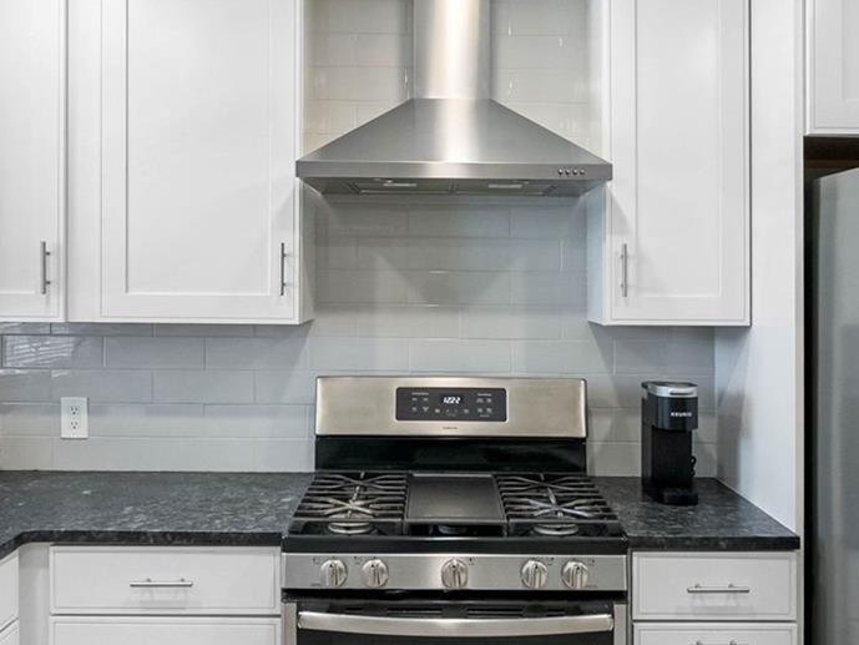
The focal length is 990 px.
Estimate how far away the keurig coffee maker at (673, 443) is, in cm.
258.6
